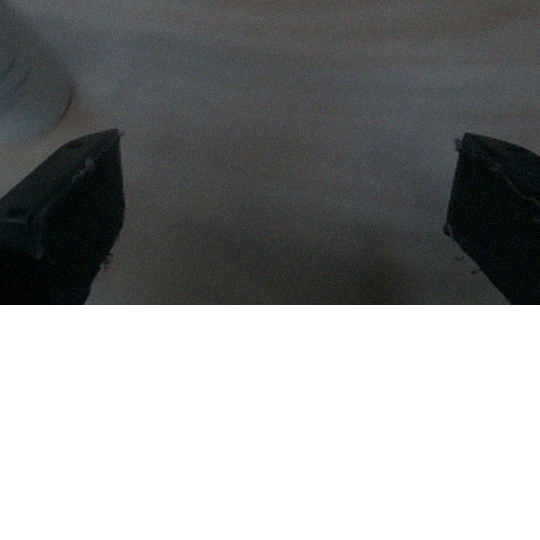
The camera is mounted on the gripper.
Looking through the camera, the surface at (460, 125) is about 138 millimeters away.
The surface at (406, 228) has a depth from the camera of 126 millimeters.
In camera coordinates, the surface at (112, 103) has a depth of 133 millimeters.
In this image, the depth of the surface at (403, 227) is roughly 126 millimeters.
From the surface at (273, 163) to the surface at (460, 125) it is 60 millimeters.
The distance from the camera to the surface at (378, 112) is 137 millimeters.
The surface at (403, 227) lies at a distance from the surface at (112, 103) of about 95 millimeters.
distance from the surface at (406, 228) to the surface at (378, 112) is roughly 37 millimeters
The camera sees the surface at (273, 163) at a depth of 130 millimeters.
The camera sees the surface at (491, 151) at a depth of 86 millimeters.
